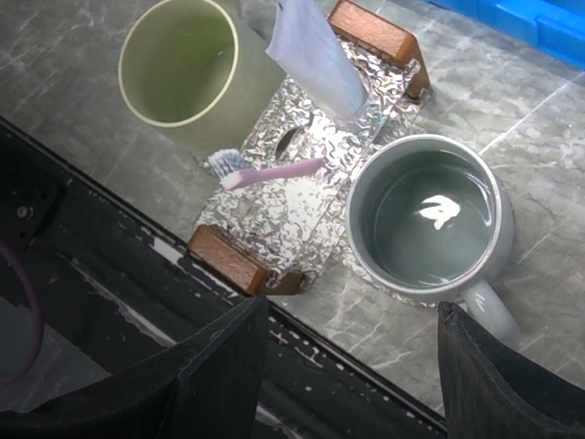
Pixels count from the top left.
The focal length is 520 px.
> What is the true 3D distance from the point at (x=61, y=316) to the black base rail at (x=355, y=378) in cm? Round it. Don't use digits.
Twenty-seven centimetres.
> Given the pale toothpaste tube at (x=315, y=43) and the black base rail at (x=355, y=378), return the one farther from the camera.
The black base rail.
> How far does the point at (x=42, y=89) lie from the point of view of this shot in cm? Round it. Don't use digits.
Fifty-three centimetres.
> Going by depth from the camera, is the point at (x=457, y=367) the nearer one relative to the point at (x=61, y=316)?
Yes.
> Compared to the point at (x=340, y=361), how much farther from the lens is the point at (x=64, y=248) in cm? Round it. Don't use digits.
Eleven centimetres.
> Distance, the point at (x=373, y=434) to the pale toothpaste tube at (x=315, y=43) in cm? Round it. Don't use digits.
Twenty-seven centimetres.
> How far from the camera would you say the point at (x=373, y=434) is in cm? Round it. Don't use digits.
Thirty-six centimetres.
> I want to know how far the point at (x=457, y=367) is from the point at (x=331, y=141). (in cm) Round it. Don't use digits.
Twenty-five centimetres.
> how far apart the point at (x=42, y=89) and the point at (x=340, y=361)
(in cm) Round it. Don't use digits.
Thirty-eight centimetres.
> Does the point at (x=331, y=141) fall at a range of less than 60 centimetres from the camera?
Yes.
